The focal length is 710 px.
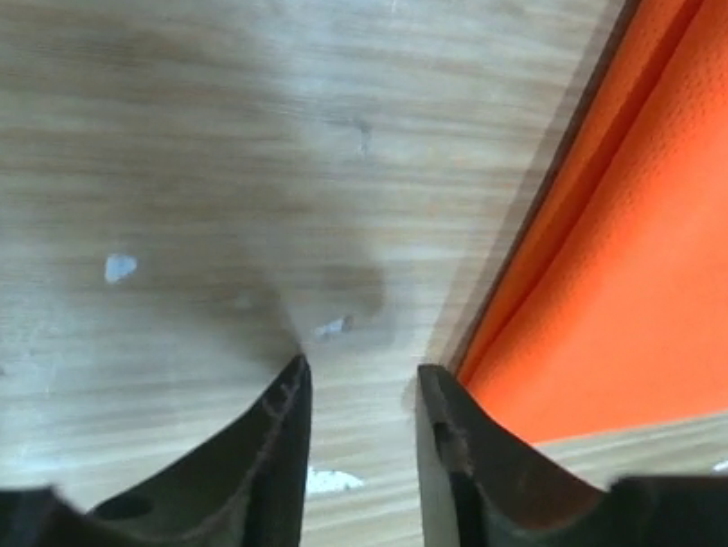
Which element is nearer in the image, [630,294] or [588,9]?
[588,9]

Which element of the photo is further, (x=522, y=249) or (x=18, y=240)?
(x=522, y=249)

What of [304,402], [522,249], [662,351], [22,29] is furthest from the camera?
[662,351]

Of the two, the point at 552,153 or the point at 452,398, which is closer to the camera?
the point at 452,398

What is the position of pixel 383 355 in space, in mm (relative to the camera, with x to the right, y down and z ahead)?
(5, 19, 160)

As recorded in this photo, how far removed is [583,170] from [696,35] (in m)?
0.031

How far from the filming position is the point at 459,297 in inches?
6.19

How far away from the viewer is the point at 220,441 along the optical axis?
3.90 inches

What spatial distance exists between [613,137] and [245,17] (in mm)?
76

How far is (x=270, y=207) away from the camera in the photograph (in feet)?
0.398

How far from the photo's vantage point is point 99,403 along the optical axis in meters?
0.134

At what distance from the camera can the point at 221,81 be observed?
0.339 feet

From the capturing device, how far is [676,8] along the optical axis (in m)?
0.121

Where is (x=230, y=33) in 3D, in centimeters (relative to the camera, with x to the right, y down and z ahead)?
(-1.8, -3.3, 9.9)

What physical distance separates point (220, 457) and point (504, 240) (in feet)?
0.270

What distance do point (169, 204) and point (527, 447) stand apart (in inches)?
2.59

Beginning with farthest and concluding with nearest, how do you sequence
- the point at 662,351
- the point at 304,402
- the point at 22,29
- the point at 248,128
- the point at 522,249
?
the point at 662,351 → the point at 522,249 → the point at 304,402 → the point at 248,128 → the point at 22,29

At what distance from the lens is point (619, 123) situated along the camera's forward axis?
0.134m

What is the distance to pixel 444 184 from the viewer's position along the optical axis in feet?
0.439

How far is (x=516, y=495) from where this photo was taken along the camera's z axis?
0.077 m

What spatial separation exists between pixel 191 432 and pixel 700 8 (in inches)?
5.05

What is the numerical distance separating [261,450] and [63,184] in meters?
0.048

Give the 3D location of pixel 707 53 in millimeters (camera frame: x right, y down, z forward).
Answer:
(61, -39, 125)
